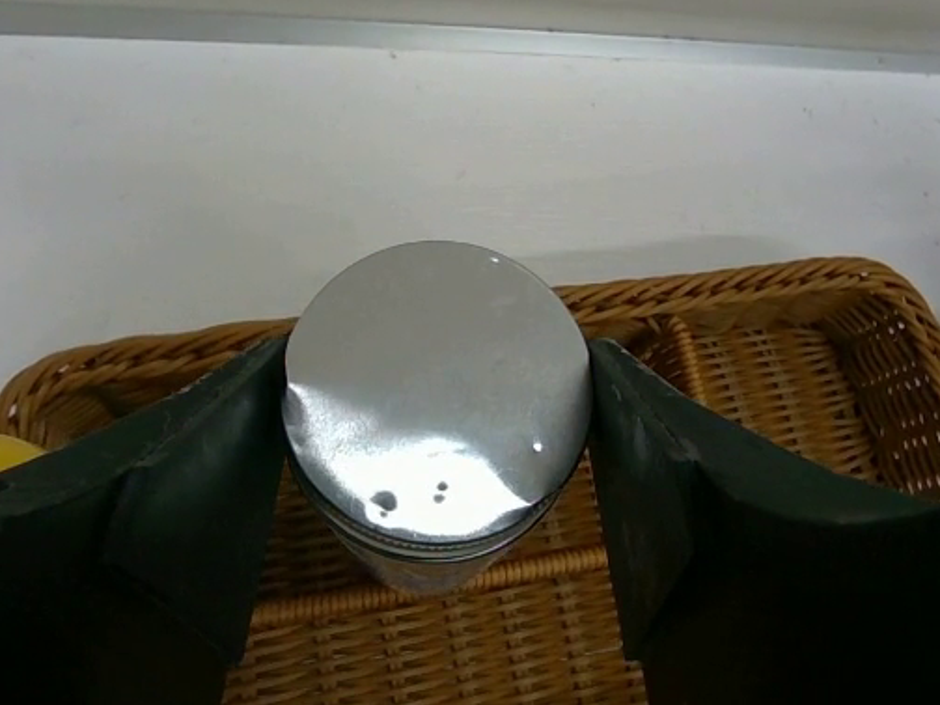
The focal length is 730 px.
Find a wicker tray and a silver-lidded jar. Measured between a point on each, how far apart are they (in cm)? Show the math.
Wicker tray: at (823, 353), depth ≈ 36.7 cm
Silver-lidded jar: at (439, 396), depth ≈ 13.4 cm
Gap across the image ≈ 18.9 cm
Depth gap = 36.7 - 13.4 = 23.3 cm
Distance = sqrt(gap across the image^2 + depth gap^2) = sqrt(18.9^2 + 23.3^2) = 30.0 cm
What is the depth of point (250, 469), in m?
0.121
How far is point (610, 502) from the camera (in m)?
0.122
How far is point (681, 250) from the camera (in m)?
0.390
